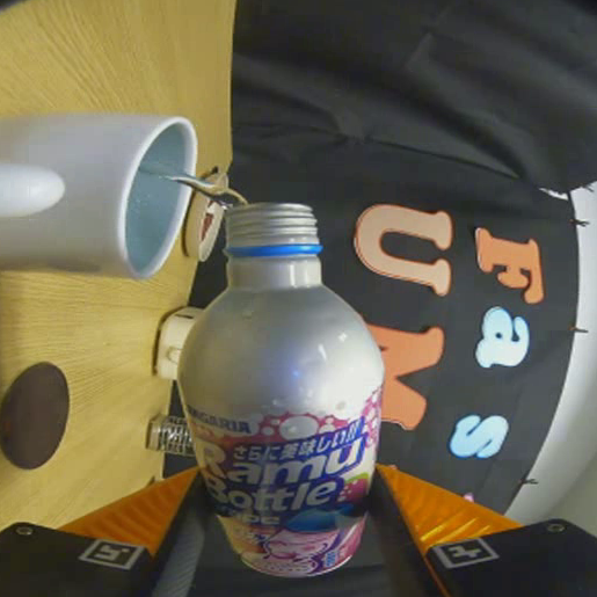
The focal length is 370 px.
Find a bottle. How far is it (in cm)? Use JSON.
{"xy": [283, 359], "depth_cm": 9.1}
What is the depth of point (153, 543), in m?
0.081
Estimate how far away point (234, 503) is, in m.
0.109
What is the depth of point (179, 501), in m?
0.108
